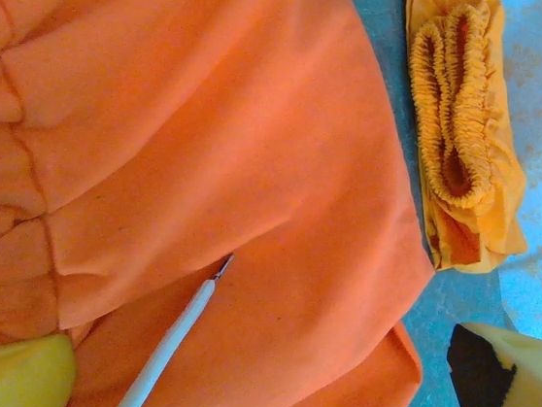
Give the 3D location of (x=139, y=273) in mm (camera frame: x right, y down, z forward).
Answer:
(-41, 22, 118)

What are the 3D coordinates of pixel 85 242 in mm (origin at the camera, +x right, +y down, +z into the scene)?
(-54, 11, 108)

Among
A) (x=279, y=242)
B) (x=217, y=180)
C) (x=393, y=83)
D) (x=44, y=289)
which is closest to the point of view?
(x=44, y=289)

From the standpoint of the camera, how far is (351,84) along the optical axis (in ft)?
0.65

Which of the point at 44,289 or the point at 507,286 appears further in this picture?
the point at 507,286

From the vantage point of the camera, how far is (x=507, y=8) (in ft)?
1.80

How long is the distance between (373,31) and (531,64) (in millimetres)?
381

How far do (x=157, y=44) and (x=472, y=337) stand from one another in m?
0.12

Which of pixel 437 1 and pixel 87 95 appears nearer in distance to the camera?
pixel 87 95

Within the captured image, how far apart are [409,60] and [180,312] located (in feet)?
0.96

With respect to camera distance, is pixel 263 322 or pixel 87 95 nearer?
pixel 87 95

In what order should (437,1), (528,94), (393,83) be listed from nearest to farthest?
(393,83)
(437,1)
(528,94)

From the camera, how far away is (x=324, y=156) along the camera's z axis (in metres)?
0.18

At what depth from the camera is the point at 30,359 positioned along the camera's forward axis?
7.7 cm

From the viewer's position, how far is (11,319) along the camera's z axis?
0.10 meters

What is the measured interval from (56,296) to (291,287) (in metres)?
0.08

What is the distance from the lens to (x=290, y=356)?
0.453 ft

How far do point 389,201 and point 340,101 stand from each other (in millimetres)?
55

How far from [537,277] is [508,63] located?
0.998 feet

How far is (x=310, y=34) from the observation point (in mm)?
176

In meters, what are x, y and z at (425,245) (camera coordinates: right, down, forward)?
(0.130, 0.035, 0.325)

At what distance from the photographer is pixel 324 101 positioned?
0.18 meters

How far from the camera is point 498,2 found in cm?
35.4
